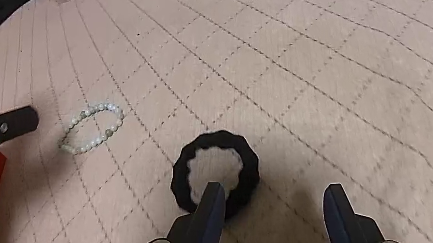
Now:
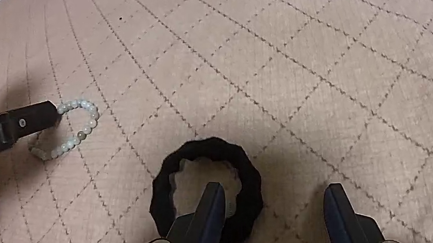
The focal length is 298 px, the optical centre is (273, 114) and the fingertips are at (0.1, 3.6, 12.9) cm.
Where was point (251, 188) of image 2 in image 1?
[250, 168]
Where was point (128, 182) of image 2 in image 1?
[151, 169]
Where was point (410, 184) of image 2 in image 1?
[377, 163]
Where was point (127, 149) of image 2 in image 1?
[149, 142]
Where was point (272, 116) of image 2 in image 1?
[268, 113]
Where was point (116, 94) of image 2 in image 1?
[138, 98]
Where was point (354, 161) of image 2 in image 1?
[332, 146]
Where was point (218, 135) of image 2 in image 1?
[226, 128]
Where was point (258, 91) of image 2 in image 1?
[256, 94]
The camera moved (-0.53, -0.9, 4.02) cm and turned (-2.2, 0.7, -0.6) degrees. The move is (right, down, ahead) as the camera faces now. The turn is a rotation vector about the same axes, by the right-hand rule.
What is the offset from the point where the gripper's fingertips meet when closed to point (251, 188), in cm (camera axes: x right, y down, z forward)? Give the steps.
In image 1: (250, 168)
Lens distortion: small
Without the rotation = (250, 168) rotated by (2.2, -0.7, 0.6) degrees = (246, 156)
Disparity in y = 156 − 188 = -32 px
Pixels from centre = 156 − 114 = 42 px
Depth = (focal length × move down − pixels from centre × move ahead) / disparity = (298 × (-0.9) − 42 × 4.02) / (-32) = (-268.2 − 168.84) / (-32) = -437.04 / (-32) = 13.7 cm
Right of the camera = (x − centre x) × depth / focal length = (251 − 273) × 13.7 / 298 = -1.0 cm
Down from the camera = (y − centre y) × depth / focal length = (188 − 114) × 13.7 / 298 = 3.4 cm
From the fingertips = (right, down, depth) − fingertips = (-1.0, 3.4, 13.7) − (0.1, 3.6, 12.9) = (-1.1, -0.2, 0.8) cm
If I closed now, would that point be between the fingertips? maybe
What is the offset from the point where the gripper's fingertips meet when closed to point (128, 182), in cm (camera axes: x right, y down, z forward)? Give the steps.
In image 1: (151, 169)
Lens distortion: too large to triangulate
Depth ≈ 14.6 cm
Right of the camera ≈ -8.0 cm
Down from the camera ≈ 3.8 cm
From the fingertips = (right, down, depth) − fingertips = (-8.0, 3.8, 14.6) − (0.1, 3.6, 12.9) = (-8.1, 0.2, 1.7) cm
If I closed now, would that point be between the fingertips? no
